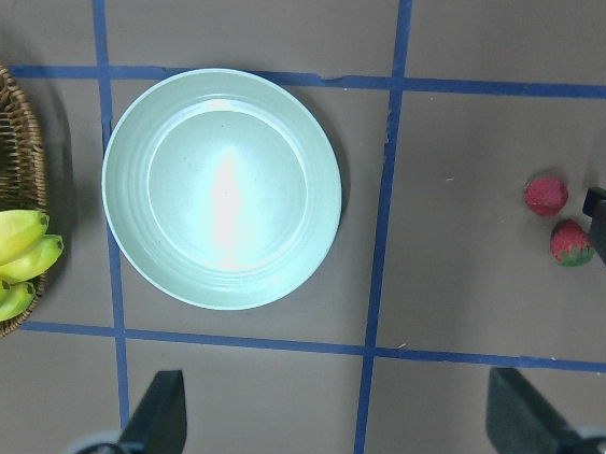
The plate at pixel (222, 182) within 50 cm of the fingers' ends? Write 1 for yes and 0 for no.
1
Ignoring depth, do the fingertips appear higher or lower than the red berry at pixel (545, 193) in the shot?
The fingertips are lower in the shot.
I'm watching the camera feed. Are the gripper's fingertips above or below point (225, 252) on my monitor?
The gripper's fingertips appear below point (225, 252) in the photo.
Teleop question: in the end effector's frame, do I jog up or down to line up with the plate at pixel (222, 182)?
In the end effector's frame, the vertical direction toward the plate at pixel (222, 182) is up.
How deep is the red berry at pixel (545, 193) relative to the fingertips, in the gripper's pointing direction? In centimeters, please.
25.0 cm from the fingertips.
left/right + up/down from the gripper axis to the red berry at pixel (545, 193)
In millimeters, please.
It's 175 mm right and 39 mm up in the gripper's frame.
